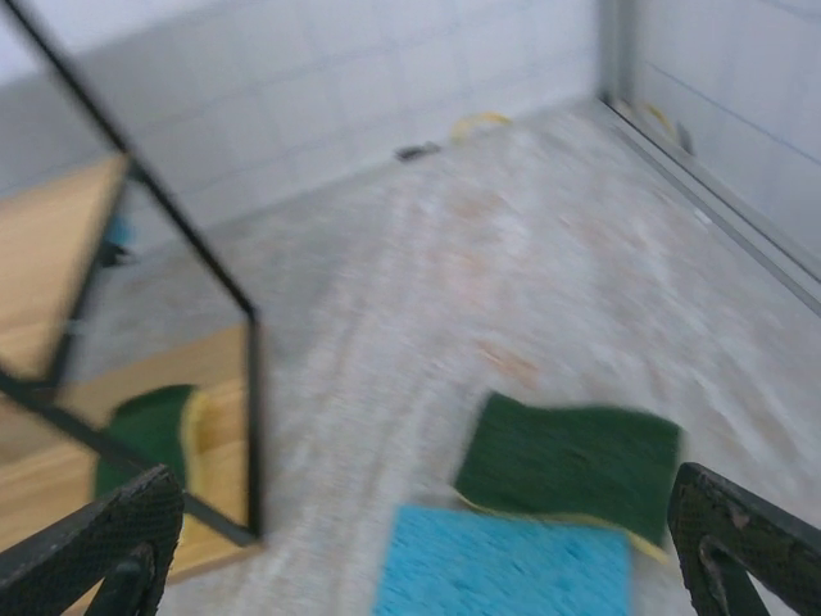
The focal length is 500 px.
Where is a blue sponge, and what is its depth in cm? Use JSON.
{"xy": [454, 564], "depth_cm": 25.2}
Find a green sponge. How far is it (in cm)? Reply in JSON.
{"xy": [597, 462], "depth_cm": 26.0}
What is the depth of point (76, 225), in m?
0.26
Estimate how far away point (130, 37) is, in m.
0.47
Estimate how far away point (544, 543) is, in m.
0.25
